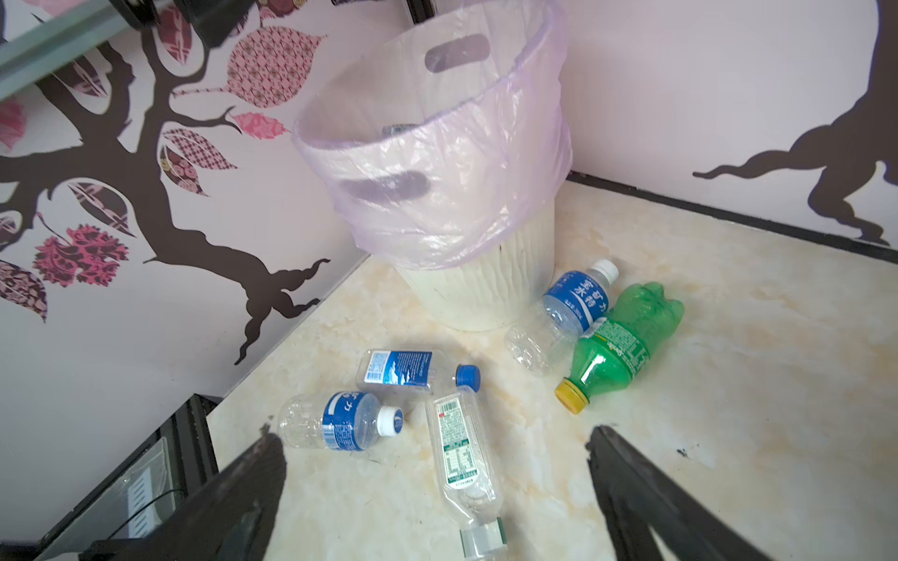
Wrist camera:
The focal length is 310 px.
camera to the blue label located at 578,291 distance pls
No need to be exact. 14 in.
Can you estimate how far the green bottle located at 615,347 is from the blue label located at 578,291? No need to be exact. 3 in.
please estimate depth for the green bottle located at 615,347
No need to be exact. 12 in.
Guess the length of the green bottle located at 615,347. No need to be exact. 6 in.
